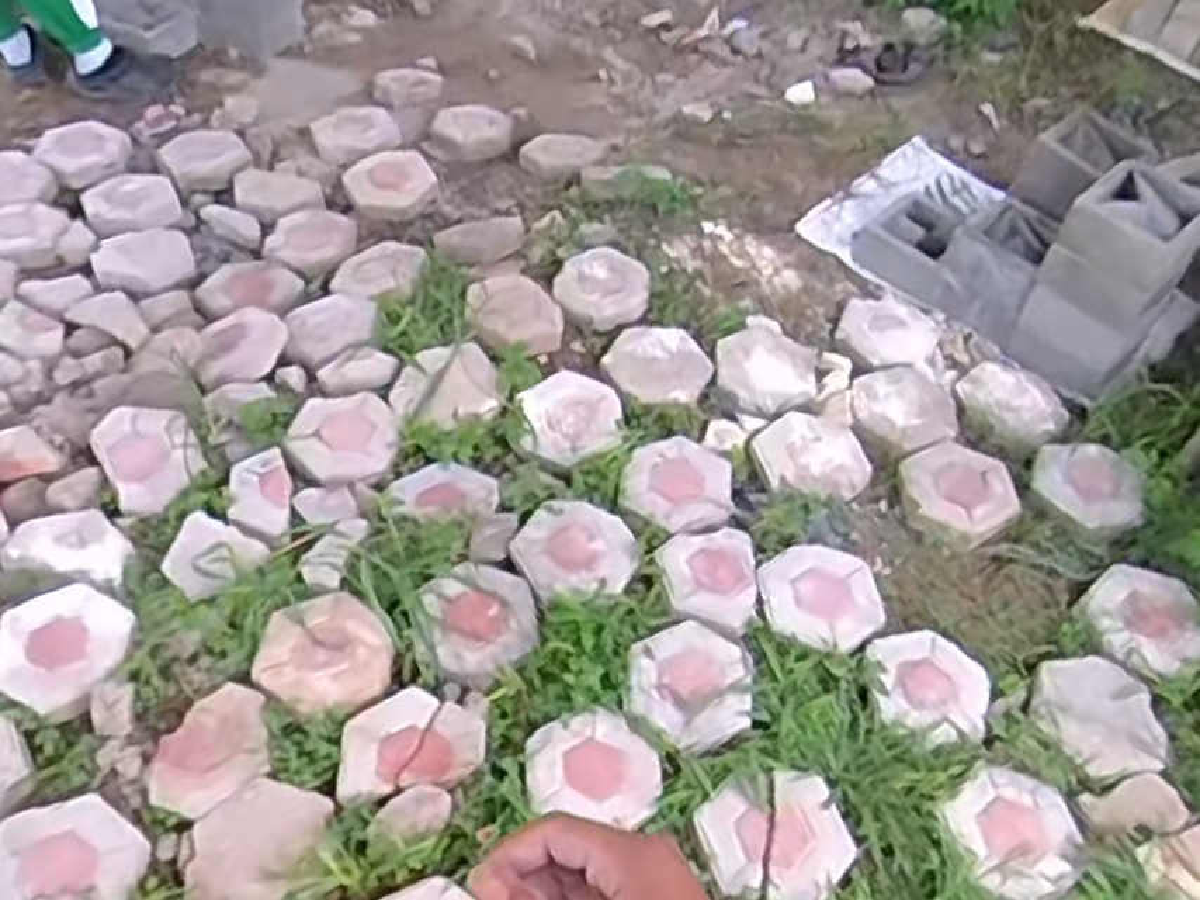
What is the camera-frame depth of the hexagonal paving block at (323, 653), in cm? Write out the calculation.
Edges: (254, 656), (394, 656)
Actual size parallel to the image plane ≈ 21.6 cm
Size in the image = 394 - 254 = 140 px
Focal length ≈ 1100 px
Distance = focal length * actual size / size in the image = 1100 * 21.6 / 140 = 169.7 cm
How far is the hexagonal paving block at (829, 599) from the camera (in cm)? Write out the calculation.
Edges: (761, 598), (881, 598)
Actual size parallel to the image plane ≈ 19.7 cm
Size in the image = 881 - 761 = 120 px
Distance = focal length * actual size / size in the image = 1100 * 19.7 / 120 = 180.6 cm
